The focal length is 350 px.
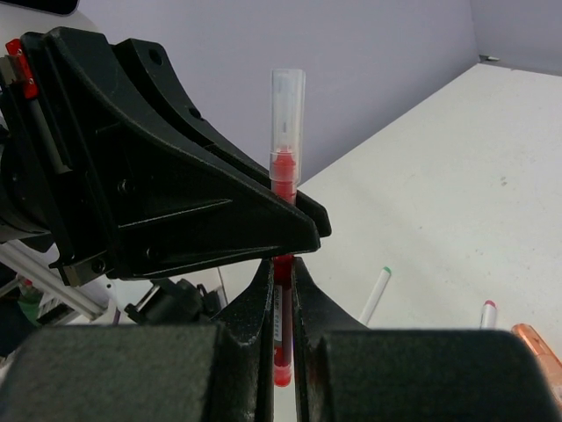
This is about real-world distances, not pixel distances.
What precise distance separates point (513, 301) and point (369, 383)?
0.43 metres

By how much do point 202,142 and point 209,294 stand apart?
490 millimetres

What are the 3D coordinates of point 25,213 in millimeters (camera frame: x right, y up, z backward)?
(-120, 1, -156)

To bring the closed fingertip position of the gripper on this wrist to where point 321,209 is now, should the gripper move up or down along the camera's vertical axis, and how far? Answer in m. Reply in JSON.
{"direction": "up", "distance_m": 0.021}

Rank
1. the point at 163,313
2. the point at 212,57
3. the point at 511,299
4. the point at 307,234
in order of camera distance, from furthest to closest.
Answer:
1. the point at 212,57
2. the point at 163,313
3. the point at 511,299
4. the point at 307,234

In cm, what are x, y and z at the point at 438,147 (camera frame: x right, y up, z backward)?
(27.0, 12.3, -61.5)

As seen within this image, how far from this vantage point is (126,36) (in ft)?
1.81

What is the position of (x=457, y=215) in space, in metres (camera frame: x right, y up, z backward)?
(0.244, 0.001, -0.493)

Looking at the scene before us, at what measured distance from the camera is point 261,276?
12.3cm

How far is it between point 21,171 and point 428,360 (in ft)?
0.57

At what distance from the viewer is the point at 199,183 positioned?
0.13 m

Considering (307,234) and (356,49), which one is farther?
(356,49)

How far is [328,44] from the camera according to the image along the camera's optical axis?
66.4cm

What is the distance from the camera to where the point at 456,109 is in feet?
2.19

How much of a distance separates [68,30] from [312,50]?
1.996 ft

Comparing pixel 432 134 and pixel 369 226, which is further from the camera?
pixel 432 134

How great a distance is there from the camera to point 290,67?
26.07 inches

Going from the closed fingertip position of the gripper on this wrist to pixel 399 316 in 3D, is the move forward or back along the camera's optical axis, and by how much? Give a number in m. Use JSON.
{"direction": "forward", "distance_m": 0.280}

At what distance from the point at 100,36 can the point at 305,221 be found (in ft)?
0.35

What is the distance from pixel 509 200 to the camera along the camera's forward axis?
469 millimetres

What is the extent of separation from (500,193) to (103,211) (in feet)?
1.69

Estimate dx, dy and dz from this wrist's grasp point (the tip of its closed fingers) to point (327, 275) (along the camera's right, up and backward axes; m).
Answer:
(0.062, -0.073, -0.383)

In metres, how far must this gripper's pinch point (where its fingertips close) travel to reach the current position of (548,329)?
0.34

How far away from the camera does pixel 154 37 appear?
566mm

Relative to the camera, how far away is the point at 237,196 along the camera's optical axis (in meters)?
0.13

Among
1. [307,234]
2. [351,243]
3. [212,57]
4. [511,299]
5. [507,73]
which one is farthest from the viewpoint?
[507,73]

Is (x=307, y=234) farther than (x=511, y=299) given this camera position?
No
